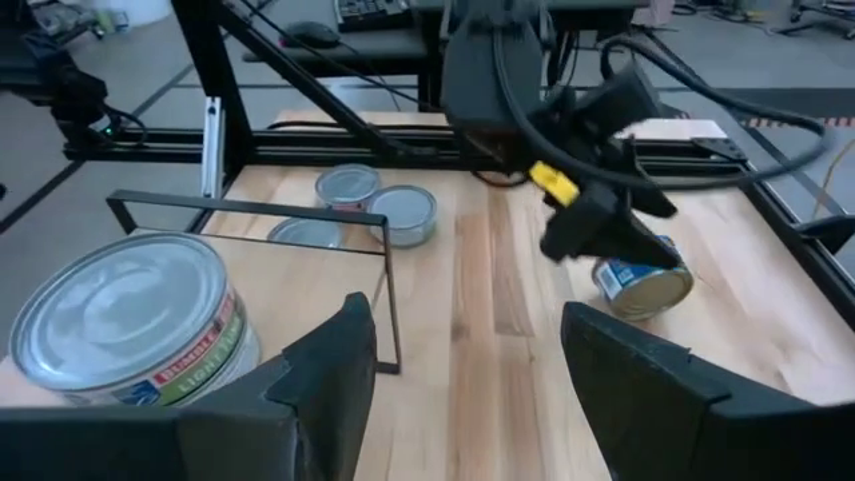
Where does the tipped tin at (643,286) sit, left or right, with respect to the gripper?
right
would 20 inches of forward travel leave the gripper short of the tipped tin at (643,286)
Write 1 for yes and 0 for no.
0
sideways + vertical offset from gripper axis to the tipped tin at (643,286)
7.2 inches right / 4.8 inches down
